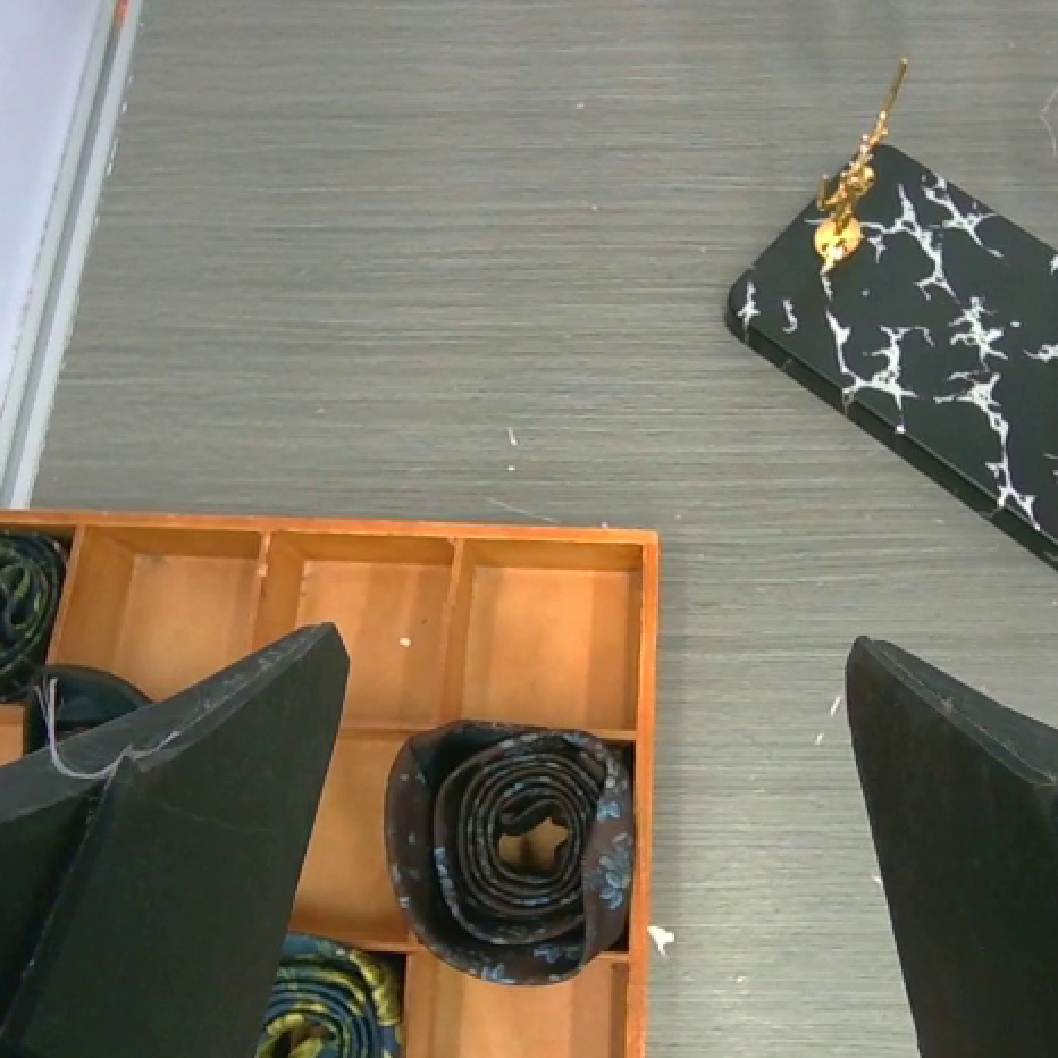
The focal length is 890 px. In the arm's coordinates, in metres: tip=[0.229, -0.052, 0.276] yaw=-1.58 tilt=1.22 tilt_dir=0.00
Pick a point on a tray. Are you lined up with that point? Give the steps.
Tray: pixel (466, 623)
Spot straight below the gripper: (609, 767)
Error right in the picture ≈ -0.068 m
Error up in the picture ≈ 0.070 m
Picture right, in the arm's axes = (cos(yaw), sin(yaw)) = (cos(-1.58), sin(-1.58)) = (-0.009, -1.000)
Picture up, in the arm's axes = (-sin(yaw), cos(yaw)) = (1.000, -0.009)
Move = error right * picture right + error up * picture up = -0.068 * (-0.009, -1.000) + 0.070 * (1.000, -0.009) = (0.071, 0.067) m
Goal = tip + move = (0.229, -0.052) + (0.071, 0.067) = (0.300, 0.015) m
Distance to move = sqrt(0.071^2 + 0.067^2) = 0.098 m
Lined up (within 0.02 m)? 0.098 >= 0.02, so no
